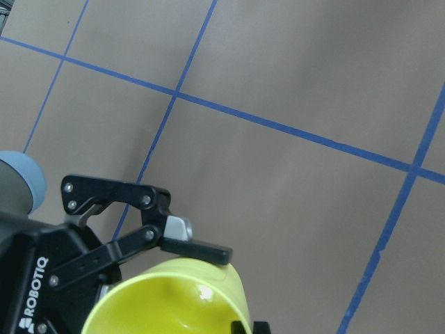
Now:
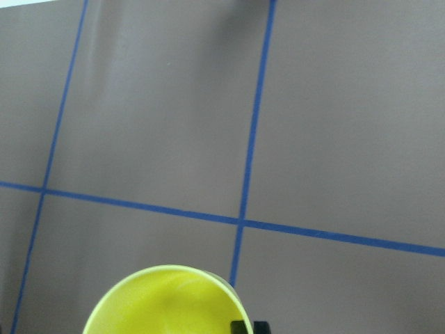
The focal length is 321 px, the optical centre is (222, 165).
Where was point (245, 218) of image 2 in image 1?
[421, 166]
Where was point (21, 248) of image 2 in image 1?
[143, 146]
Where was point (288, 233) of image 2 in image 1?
out of view
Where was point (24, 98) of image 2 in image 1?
out of view
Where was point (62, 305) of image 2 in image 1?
[173, 211]
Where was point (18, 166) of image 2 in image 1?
[154, 65]
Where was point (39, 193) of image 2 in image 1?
[171, 95]
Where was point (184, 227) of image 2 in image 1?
[333, 160]
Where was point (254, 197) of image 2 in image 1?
[440, 143]
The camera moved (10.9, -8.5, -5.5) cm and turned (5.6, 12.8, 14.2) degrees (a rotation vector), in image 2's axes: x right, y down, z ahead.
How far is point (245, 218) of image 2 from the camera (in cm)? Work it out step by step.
In image 1: (421, 166)
Lens distortion: small
Without the rotation = (421, 166) rotated by (-5.6, -12.8, -14.2) degrees = (331, 160)
Parallax in x = 331 - 245 = 86 px
Pixels from centre = 331 - 222 = 109 px
Depth = (focal length * move right - pixels from centre * move ahead) / parallax = (321 * 10.9 - 109 * (-5.5)) / 86 = (3498.9 - (-599.5)) / 86 = 4098.4 / 86 = 47.7 cm
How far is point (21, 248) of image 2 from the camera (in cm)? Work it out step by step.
In image 1: (143, 146)
Lens distortion: small
Without the rotation = (143, 146) rotated by (-5.6, -12.8, -14.2) degrees = (63, 208)
Parallax in x = 63 - 21 = 42 px
Pixels from centre = 63 - 222 = -159 px
Depth = (focal length * move right - pixels from centre * move ahead) / parallax = (321 * 10.9 - (-159) * (-5.5)) / 42 = (3498.9 - 874.5) / 42 = 2624.4 / 42 = 62.5 cm
